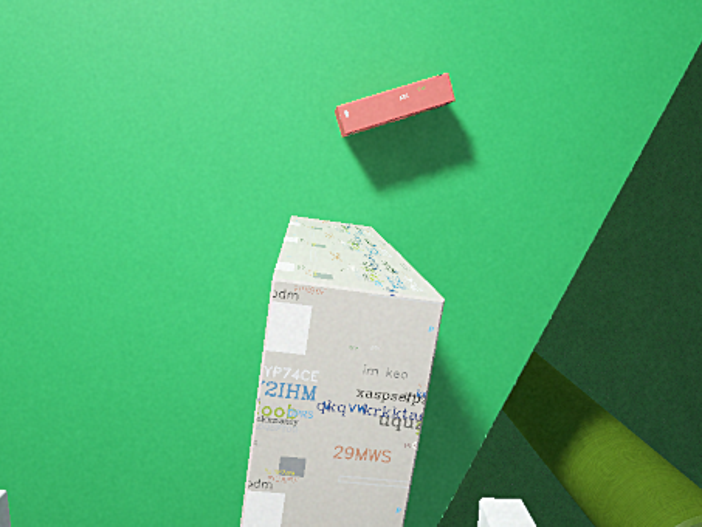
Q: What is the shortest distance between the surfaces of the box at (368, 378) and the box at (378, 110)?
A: 54 millimetres
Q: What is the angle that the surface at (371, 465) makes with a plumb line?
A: 90 degrees
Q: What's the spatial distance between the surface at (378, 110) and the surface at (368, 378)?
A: 183 millimetres
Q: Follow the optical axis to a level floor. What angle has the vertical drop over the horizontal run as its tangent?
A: 78 degrees
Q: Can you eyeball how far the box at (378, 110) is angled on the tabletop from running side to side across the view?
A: 17 degrees
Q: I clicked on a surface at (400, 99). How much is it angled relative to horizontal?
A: 0 degrees
